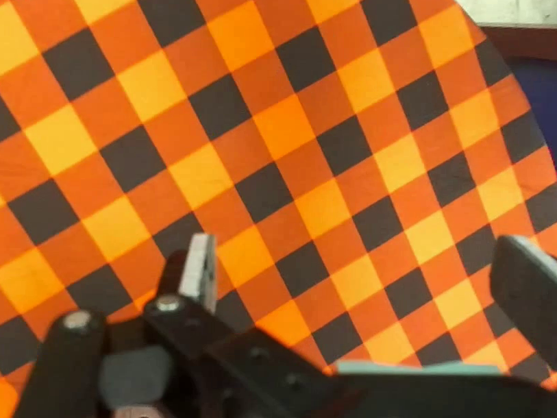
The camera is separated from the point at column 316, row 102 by 16.2 in.
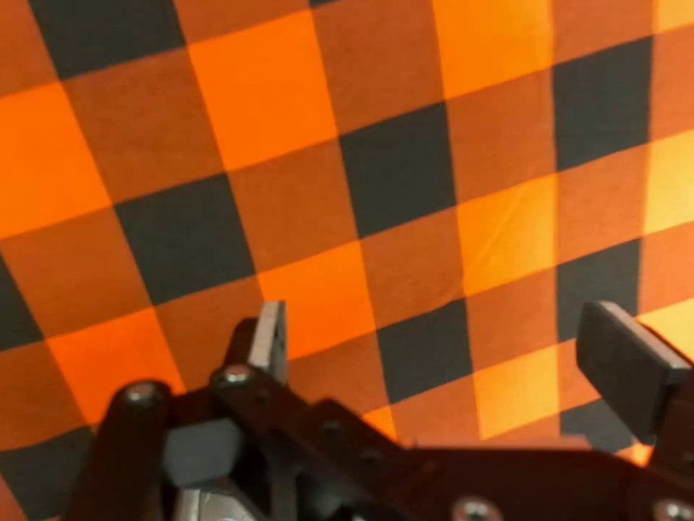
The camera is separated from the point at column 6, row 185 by 6.5 in.
